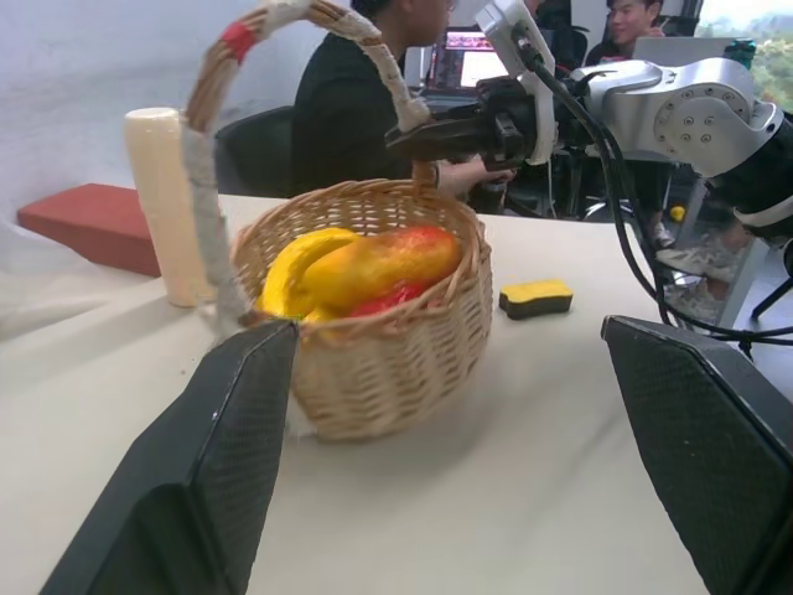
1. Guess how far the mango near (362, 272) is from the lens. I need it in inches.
The mango near (362, 272) sits about 13.2 inches away.
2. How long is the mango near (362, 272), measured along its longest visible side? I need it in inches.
It's 4.4 inches long.
